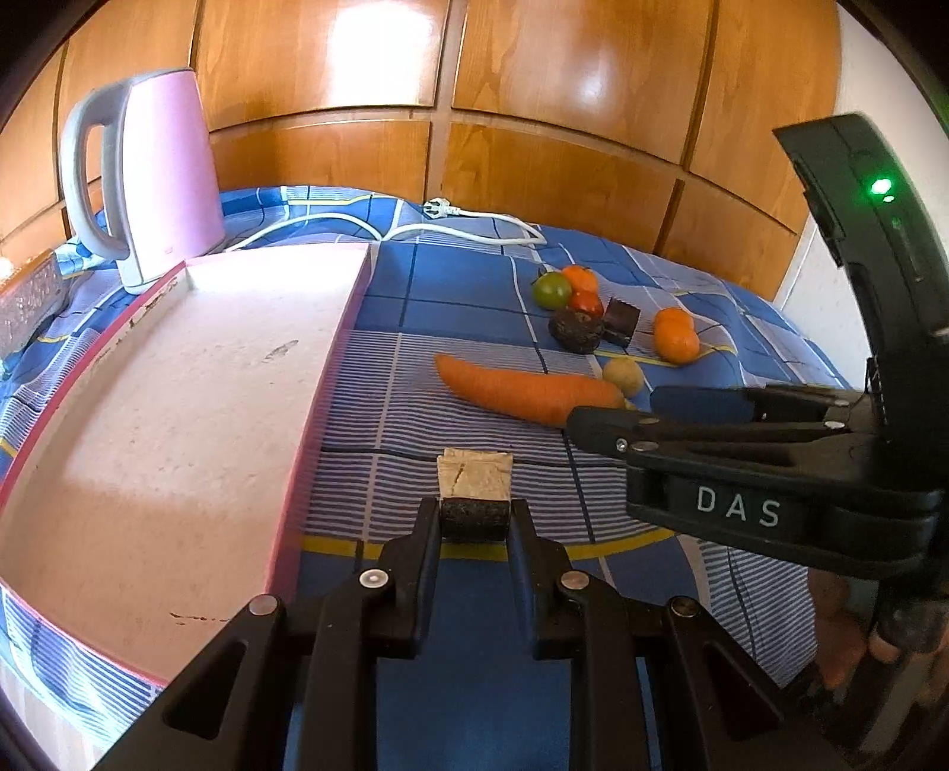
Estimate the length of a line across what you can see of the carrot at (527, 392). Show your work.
Real size ~ 2.5 cm
Edge pixels: (524, 420), (531, 371)
Apparent size = sqrt((531 - 524)**2 + (420 - 371)**2) = 49 px
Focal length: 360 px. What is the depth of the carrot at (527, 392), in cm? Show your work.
Distance from the camera = focal length * real size / apparent size = 360 * 2.5 / 49 = 18.4 cm
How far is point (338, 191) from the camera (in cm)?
41.9
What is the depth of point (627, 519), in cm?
14.9
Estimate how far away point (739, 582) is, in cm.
12.7
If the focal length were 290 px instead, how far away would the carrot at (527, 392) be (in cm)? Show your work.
Distance from the camera = focal length * real size / apparent size = 290 * 2.5 / 49 = 14.8 cm
